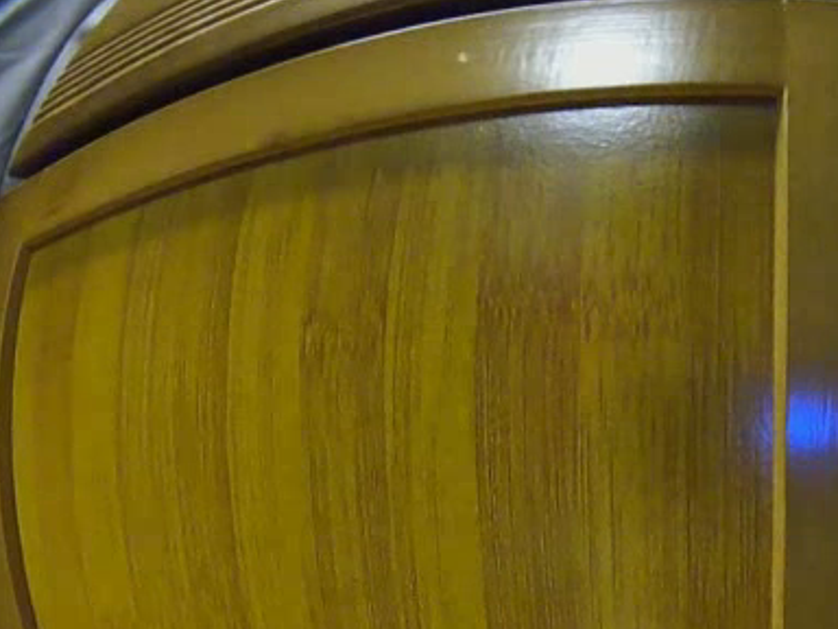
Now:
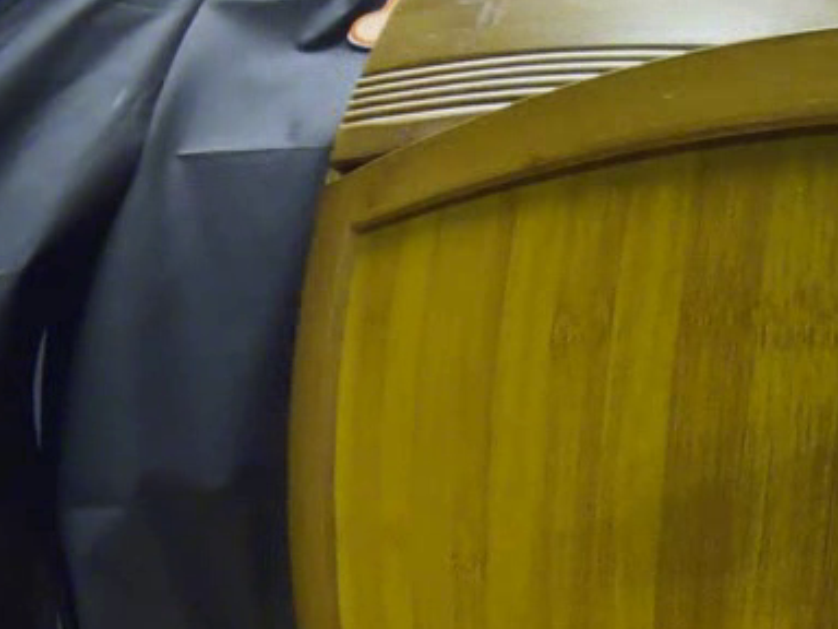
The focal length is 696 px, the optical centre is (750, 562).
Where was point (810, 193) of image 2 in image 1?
moved
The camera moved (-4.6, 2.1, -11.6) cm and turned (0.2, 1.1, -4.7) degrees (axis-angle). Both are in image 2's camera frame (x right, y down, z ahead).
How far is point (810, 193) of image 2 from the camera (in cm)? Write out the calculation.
In image 1: it moved, so can't triangulate
Depth ≈ 12.3 cm
